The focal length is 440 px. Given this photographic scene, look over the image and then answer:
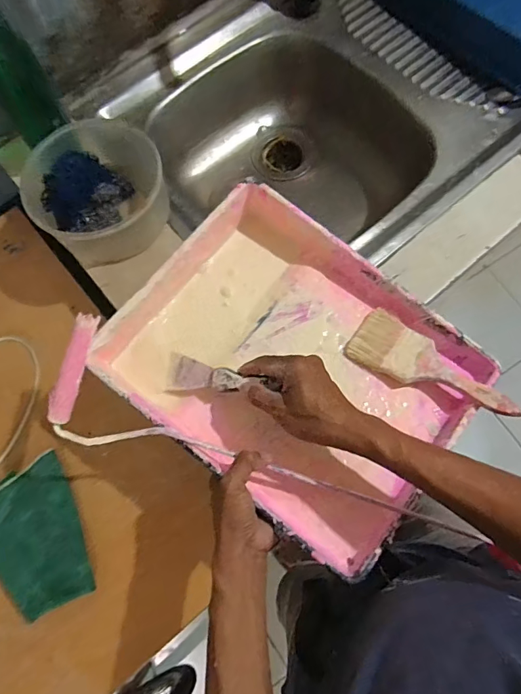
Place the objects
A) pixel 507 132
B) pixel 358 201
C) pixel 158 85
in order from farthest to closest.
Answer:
pixel 358 201
pixel 158 85
pixel 507 132

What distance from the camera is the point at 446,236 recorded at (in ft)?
1.831

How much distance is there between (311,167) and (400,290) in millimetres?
461

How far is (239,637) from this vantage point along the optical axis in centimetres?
36.1

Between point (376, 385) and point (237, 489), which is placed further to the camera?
point (376, 385)

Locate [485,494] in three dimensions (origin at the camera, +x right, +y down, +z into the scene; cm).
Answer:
(16.6, 10.9, 32.2)

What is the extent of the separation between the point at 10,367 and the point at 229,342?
346 millimetres

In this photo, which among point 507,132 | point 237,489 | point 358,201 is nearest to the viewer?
point 237,489

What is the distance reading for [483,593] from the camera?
1.124ft

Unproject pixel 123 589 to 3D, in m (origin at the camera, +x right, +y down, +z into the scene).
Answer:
(-0.172, 0.304, 0.547)

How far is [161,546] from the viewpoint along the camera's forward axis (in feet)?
1.869

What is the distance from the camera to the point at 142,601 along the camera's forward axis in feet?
1.799

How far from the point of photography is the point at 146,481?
583 mm

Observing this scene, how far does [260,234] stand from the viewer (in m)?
0.563

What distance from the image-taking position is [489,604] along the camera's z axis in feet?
1.070

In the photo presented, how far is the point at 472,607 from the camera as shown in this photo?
1.062 feet

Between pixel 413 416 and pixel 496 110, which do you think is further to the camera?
pixel 496 110

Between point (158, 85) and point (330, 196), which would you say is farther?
point (330, 196)

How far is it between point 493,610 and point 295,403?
0.683ft

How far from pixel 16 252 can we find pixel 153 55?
1.253 ft

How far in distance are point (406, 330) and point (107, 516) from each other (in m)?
0.442

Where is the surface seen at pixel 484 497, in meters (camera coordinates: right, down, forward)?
(0.165, 0.111, 0.321)

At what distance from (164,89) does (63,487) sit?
23.84 inches
